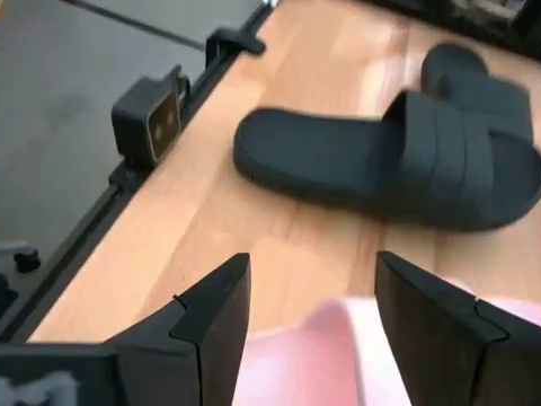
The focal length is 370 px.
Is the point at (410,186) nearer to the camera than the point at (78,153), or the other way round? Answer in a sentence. The closer one is the point at (410,186).
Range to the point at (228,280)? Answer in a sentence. The point at (228,280) sits about 8 centimeters away.
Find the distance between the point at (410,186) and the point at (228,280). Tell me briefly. Roughly 19 centimeters in a straight line.
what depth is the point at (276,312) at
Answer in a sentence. The depth is 22 centimeters.
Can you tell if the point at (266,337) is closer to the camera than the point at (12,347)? No.
